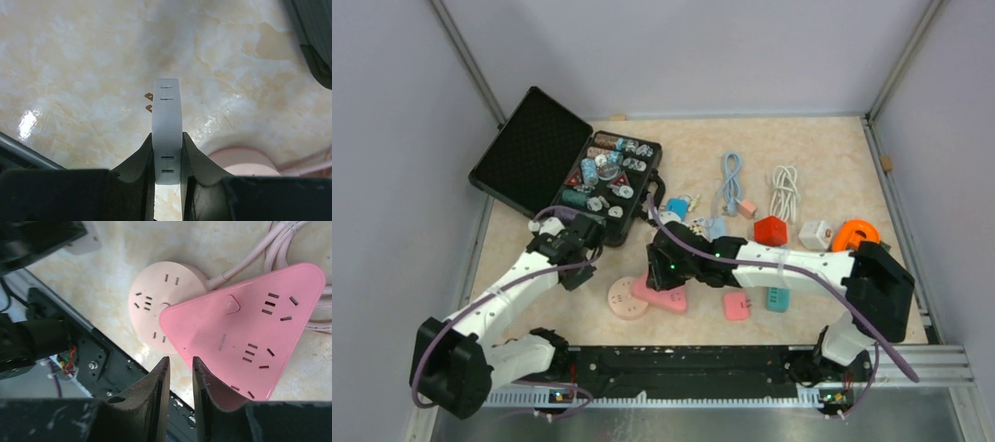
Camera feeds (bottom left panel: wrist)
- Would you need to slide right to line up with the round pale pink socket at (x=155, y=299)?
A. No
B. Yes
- A.
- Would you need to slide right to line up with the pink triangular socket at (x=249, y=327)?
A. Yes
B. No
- A.
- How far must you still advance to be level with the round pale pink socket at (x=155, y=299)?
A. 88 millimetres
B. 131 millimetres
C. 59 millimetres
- A.
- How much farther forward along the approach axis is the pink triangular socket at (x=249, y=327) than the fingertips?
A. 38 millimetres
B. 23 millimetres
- B.
